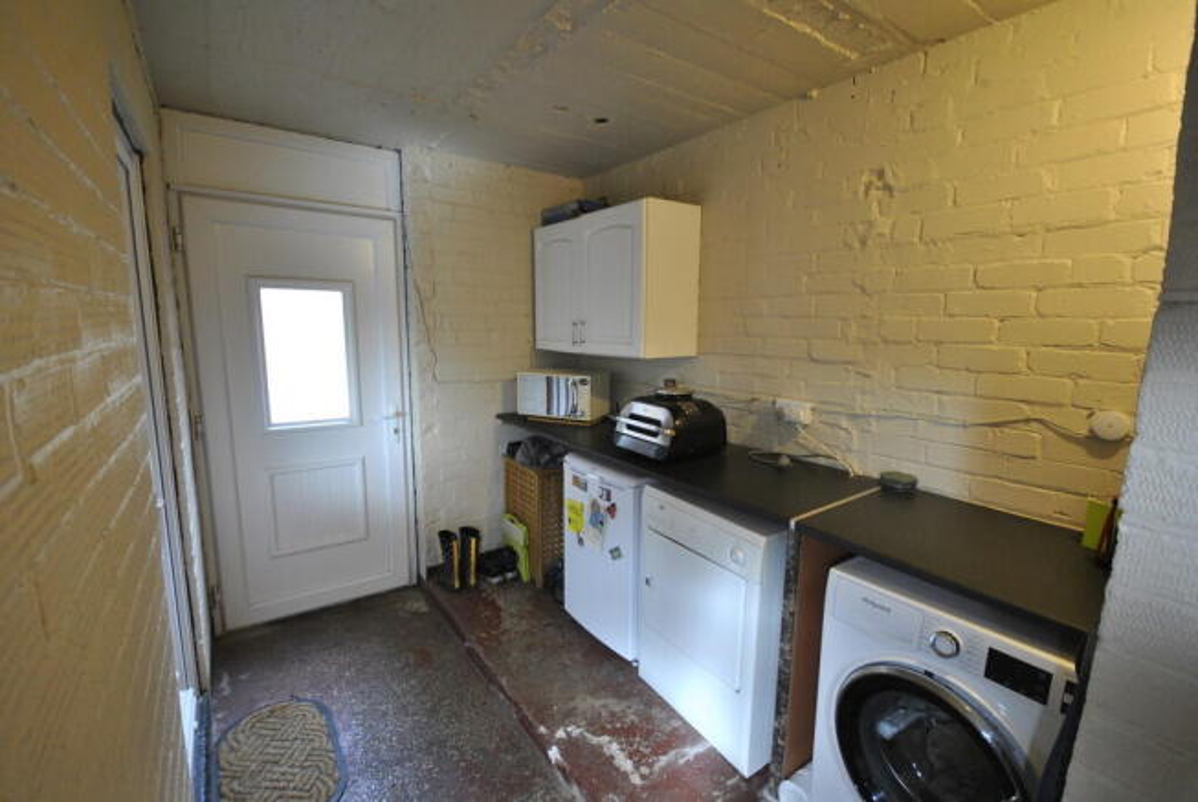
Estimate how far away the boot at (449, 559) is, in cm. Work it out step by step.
Opposite edges: (446, 529), (457, 589)
True span ≈ 34.5 cm
Apparent span = √((457 − 446)² + (589 − 529)²) = 61 px
Focal length ≈ 500 px
Depth = focal length × true span ÷ apparent span = 500 × 34.5 ÷ 61 = 282.8 cm
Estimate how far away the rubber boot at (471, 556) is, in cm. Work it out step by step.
Opposite edges: (470, 525), (472, 587)
True span ≈ 35.3 cm
Apparent span = √((472 − 470)² + (587 − 525)²) = 62 px
Depth = focal length × true span ÷ apparent span = 500 × 35.3 ÷ 62 = 284.7 cm
